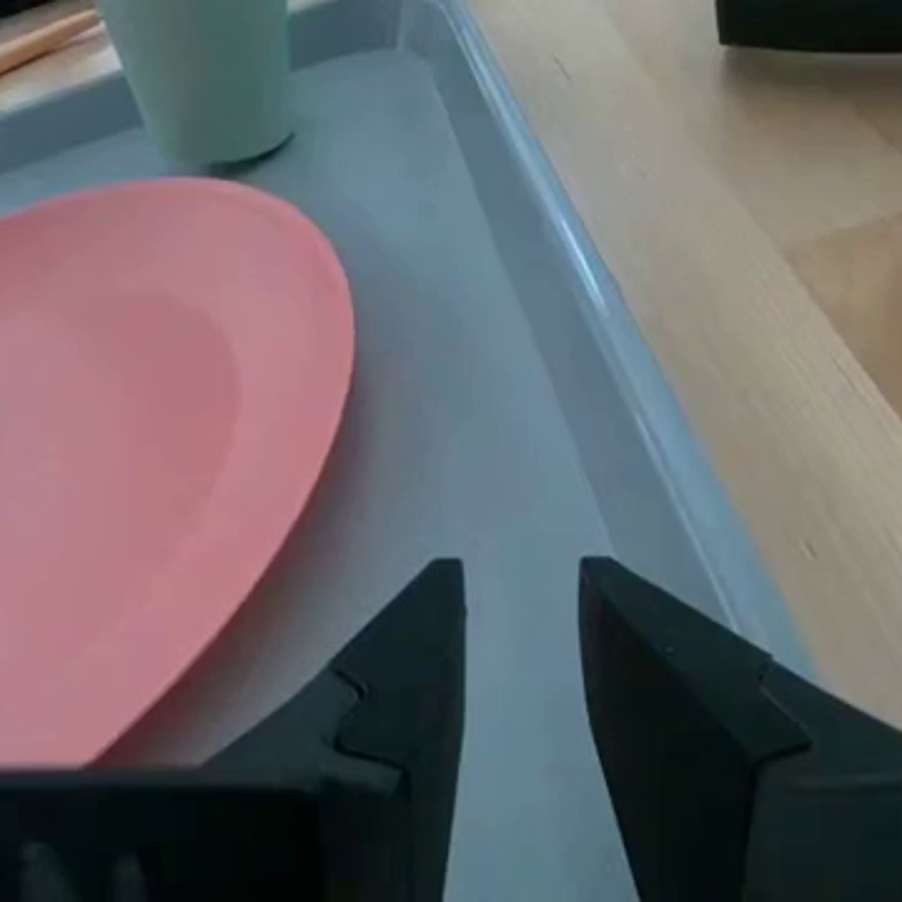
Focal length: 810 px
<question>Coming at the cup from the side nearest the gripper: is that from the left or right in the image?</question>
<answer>Right.</answer>
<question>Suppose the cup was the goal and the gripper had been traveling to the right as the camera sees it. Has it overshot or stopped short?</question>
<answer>Overshot.</answer>
